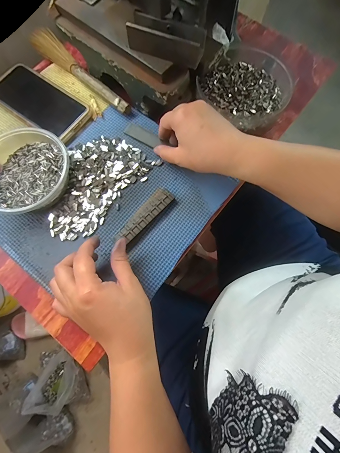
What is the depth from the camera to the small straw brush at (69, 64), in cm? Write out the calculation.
Opposite edges: (34, 30), (123, 113)
Physical size parallel to the image plane ~ 19.2 cm
Apparent size = sqrt((123 - 34)**2 + (113 - 30)**2) = 122 px
Focal length ~ 240 px
Distance = focal length * physical size / apparent size = 240 * 19.2 / 122 = 37.8 cm
